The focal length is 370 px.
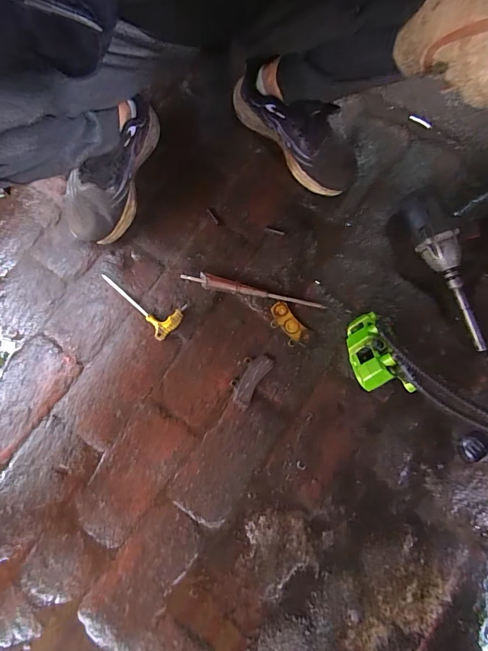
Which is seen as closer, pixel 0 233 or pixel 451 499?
pixel 451 499

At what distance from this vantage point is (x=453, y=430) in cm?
56.1

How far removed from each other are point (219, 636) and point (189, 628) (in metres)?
0.041

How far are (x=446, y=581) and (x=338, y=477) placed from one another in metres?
0.196

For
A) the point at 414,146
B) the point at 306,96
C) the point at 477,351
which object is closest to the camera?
the point at 306,96

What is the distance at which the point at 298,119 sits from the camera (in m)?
0.552

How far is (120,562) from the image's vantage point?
1.691 ft

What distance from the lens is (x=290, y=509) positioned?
53.5cm

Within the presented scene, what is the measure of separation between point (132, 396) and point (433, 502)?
46.7 centimetres

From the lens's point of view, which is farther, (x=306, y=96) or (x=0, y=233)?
(x=0, y=233)

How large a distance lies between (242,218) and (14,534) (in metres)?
0.578

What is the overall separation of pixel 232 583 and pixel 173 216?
562mm

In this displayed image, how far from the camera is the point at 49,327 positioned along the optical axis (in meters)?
0.583

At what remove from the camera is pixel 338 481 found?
1.785ft

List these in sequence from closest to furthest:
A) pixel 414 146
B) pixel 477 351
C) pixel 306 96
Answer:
pixel 306 96 → pixel 477 351 → pixel 414 146

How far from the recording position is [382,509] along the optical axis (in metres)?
0.536

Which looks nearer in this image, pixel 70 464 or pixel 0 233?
pixel 70 464

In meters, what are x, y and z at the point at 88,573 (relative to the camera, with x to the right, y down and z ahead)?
(-0.213, 0.341, 0.512)

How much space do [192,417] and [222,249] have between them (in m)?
0.269

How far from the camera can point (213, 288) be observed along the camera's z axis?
0.582 m

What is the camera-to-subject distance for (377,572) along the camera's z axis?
0.520 metres

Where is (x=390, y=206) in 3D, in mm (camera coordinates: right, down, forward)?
(248, -201, 631)

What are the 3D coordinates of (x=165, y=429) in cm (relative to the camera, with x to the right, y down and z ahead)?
(-11.6, 15.3, 55.2)
